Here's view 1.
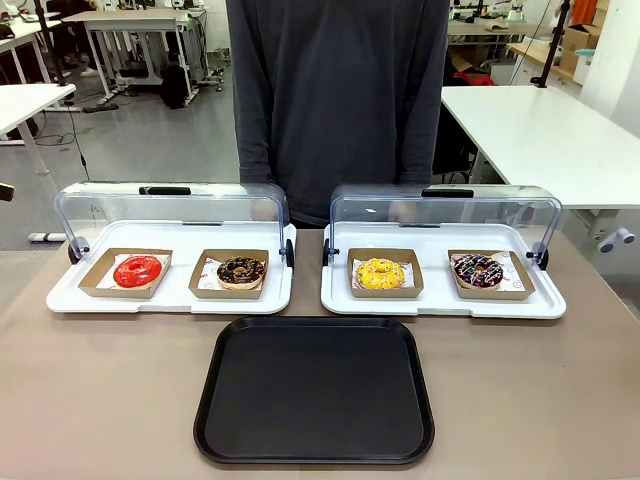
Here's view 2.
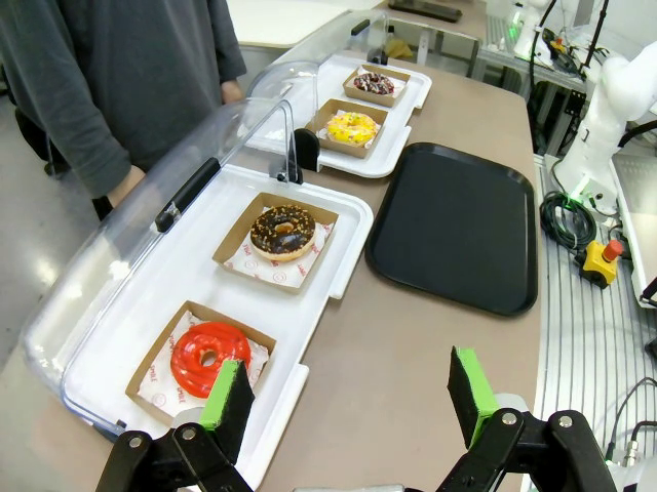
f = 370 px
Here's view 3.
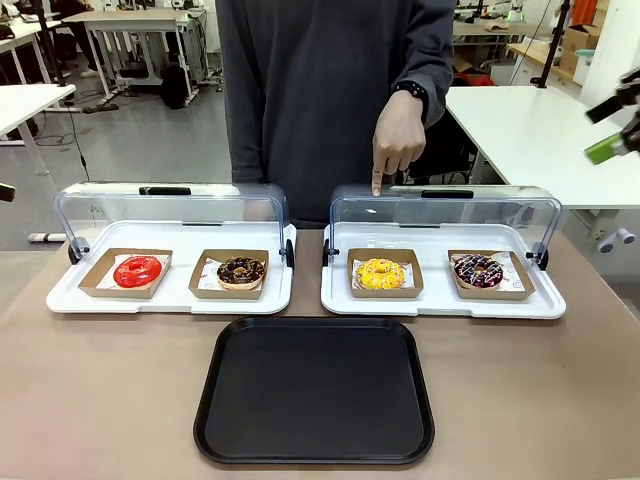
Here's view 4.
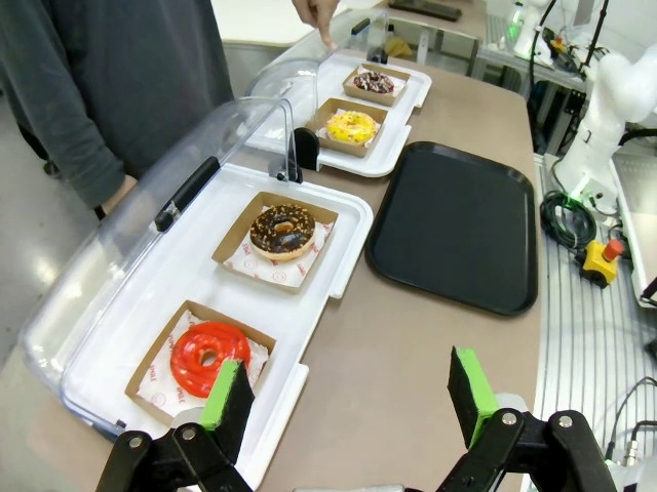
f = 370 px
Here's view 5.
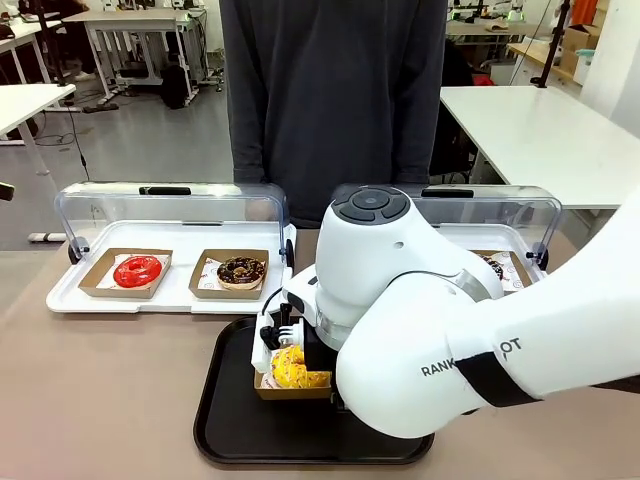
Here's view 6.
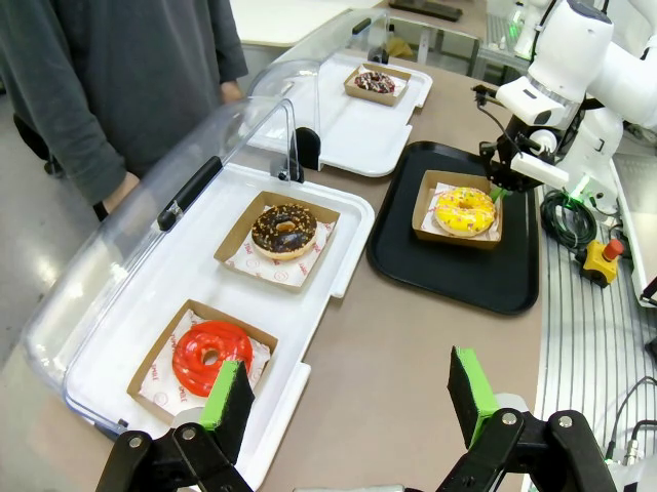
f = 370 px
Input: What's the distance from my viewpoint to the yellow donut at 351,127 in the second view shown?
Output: 67.8 cm
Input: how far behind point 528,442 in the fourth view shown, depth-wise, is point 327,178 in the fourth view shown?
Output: 53.6 cm
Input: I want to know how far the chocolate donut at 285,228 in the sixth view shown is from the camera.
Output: 51.8 cm
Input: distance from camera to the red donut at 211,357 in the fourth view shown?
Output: 39.9 cm
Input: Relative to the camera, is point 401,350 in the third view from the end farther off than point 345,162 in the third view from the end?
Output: Nope
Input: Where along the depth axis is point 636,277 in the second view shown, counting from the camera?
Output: 62.5 cm
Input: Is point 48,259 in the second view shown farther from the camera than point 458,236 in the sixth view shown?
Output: Yep
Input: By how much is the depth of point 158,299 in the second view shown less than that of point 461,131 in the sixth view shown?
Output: 28.2 cm
